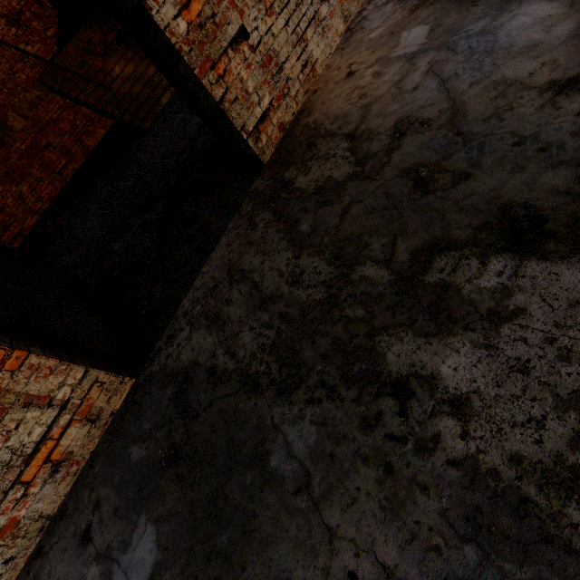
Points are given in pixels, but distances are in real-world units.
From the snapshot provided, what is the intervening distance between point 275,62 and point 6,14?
9534 millimetres

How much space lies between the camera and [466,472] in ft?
3.71

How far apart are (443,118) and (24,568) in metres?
4.50

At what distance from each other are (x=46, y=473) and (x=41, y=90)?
8.77 meters

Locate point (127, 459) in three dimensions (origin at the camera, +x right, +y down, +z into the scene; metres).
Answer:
(-1.20, 1.25, 2.14)

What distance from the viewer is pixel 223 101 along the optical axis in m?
2.55

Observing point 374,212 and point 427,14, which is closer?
point 374,212

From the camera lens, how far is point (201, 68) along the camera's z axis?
2.36 m

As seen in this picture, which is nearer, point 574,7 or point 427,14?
point 574,7

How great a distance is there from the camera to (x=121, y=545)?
1.82m

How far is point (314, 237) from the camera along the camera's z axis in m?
2.16

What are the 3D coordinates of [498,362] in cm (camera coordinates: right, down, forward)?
(89, 31, 123)

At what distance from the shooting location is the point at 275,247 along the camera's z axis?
2346 mm

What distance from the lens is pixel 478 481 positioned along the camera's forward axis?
1101 mm

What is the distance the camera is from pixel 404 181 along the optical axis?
1952 mm

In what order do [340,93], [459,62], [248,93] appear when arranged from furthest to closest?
[340,93], [248,93], [459,62]

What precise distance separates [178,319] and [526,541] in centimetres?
248

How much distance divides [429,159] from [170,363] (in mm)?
2441

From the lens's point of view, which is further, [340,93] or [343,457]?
[340,93]

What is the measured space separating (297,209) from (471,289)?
1452mm

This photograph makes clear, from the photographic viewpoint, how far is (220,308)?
2.36m

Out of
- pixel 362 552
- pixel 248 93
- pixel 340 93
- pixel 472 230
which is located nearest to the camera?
pixel 362 552

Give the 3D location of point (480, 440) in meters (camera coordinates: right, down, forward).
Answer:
(0.76, 0.60, 1.15)
